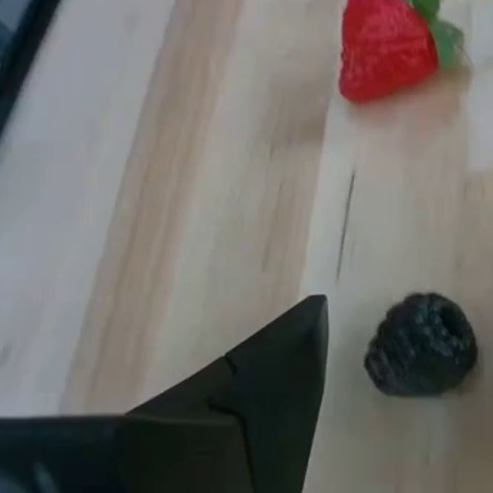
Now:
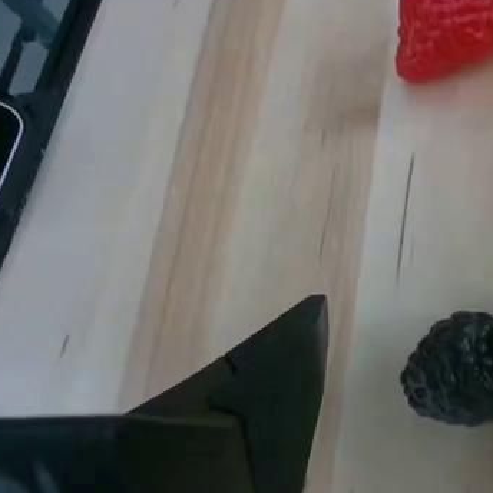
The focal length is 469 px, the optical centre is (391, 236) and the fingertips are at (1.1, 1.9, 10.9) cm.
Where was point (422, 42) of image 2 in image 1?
[361, 66]
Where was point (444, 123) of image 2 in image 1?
[384, 141]
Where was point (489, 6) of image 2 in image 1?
[421, 36]
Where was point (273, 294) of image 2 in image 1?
[219, 303]
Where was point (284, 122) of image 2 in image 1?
[234, 137]
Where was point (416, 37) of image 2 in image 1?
[356, 62]
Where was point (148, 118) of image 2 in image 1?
[99, 130]
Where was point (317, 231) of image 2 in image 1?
[263, 241]
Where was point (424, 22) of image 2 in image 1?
[363, 48]
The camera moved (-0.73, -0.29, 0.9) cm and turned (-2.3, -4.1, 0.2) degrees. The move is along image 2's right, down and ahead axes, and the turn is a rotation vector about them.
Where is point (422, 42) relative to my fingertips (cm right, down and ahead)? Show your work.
In image 1: (361, 66)
Lens distortion: small
Corrected for the turn = (361, 66) rotated by (2.3, 4.1, -0.2) degrees = (394, 45)
Shift in x = 394 - 422 = -28 px
Pixels from centre = 394 - 391 = 3 px
Depth = (focal length × move right - pixels from centre × move ahead) / shift = (469 × (-0.73) - 3 × 0.9) / (-28) = (-342.37 - 2.7) / (-28) = -345.07 / (-28) = 12.3 cm
Right of the camera = (x - centre x) × depth / focal length = (422 - 391) × 12.3 / 469 = 0.8 cm
Down from the camera = (y - centre y) × depth / focal length = (42 - 236) × 12.3 / 469 = -5.1 cm
Offset = (right, down, depth) - fingertips = (0.8, -5.1, 12.3) - (1.1, 1.9, 10.9) = (-0.3, -7.0, 1.4) cm
Between the fingers? no
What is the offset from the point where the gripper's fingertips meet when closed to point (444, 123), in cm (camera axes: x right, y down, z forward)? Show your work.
In image 1: (384, 141)
Lens distortion: small
Corrected for the turn = (384, 141) rotated by (2.3, 4.1, -0.2) degrees = (417, 121)
Shift in x = 417 - 444 = -27 px
Pixels from centre = 417 - 391 = 26 px
Depth = (focal length × move right - pixels from centre × move ahead) / shift = (469 × (-0.73) - 26 × 0.9) / (-27) = (-342.37 - 23.4) / (-27) = -365.77 / (-27) = 13.5 cm
Right of the camera = (x - centre x) × depth / focal length = (444 - 391) × 13.5 / 469 = 1.5 cm
Down from the camera = (y - centre y) × depth / focal length = (123 - 236) × 13.5 / 469 = -3.3 cm
Offset = (right, down, depth) - fingertips = (1.5, -3.3, 13.5) - (1.1, 1.9, 10.9) = (0.4, -5.2, 2.6) cm
Between the fingers? no
